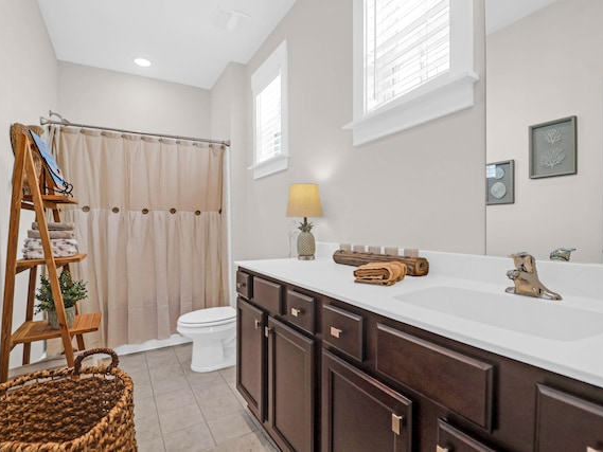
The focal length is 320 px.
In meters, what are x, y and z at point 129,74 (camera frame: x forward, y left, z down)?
(3.48, 1.83, -1.62)

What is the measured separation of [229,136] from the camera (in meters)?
3.26

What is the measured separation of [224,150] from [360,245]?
2114mm

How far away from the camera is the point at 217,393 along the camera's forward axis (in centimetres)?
218

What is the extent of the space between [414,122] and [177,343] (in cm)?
284

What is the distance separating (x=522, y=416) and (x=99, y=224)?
3.09 meters

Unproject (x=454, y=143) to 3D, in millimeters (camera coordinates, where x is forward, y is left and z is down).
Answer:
(1302, -627, -339)

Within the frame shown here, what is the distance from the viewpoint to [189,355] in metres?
2.84

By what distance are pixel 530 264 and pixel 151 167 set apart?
2.98 meters

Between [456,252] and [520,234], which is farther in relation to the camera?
[456,252]

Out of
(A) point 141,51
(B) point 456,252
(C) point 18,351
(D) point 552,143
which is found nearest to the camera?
(D) point 552,143

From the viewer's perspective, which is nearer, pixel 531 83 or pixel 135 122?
pixel 531 83

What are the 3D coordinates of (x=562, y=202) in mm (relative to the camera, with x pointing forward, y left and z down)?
(991, -823, -74)

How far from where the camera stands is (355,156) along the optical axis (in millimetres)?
1838

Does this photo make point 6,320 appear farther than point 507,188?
Yes

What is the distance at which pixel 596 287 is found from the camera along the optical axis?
916 millimetres

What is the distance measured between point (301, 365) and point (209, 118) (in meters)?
3.40

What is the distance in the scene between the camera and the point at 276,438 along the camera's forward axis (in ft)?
4.84

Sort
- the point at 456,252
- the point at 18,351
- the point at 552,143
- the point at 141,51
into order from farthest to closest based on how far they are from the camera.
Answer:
the point at 141,51
the point at 18,351
the point at 456,252
the point at 552,143

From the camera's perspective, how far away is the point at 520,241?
3.59ft

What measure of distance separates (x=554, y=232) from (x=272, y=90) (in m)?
2.42

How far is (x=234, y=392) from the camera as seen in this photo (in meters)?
2.19

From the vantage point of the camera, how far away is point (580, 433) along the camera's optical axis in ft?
1.59
